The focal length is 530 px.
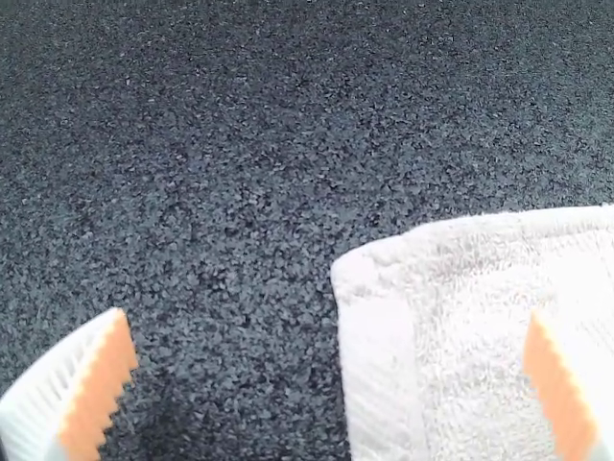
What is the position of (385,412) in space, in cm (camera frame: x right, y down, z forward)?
(1.2, 4.0, 11.6)

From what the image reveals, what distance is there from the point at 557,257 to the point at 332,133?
3.02 inches

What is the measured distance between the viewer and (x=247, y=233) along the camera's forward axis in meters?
0.142

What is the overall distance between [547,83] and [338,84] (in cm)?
7.8

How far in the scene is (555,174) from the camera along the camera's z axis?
15.3cm

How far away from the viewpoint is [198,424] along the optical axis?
0.382 feet

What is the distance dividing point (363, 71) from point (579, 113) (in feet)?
0.261

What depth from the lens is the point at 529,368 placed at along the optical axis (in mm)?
118

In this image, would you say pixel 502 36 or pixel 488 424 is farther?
pixel 502 36

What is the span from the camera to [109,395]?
97 millimetres

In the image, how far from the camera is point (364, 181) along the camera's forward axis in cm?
15.0

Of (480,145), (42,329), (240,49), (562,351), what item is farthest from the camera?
(240,49)

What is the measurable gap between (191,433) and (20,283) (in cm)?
7.2

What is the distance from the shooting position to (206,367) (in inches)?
4.86

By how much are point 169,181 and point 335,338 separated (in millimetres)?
68

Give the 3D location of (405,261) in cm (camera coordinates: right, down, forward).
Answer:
(1.7, 0.5, 13.0)

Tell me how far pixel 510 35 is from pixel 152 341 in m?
0.170

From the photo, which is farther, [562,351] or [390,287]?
[390,287]

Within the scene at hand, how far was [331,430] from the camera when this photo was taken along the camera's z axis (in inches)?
4.59

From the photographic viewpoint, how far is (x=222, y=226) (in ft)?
0.468

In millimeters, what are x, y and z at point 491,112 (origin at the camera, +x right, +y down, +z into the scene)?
(52, -42, 164)

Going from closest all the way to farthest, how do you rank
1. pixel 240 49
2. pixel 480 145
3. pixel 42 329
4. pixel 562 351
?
pixel 562 351, pixel 42 329, pixel 480 145, pixel 240 49

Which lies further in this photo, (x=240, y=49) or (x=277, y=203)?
(x=240, y=49)
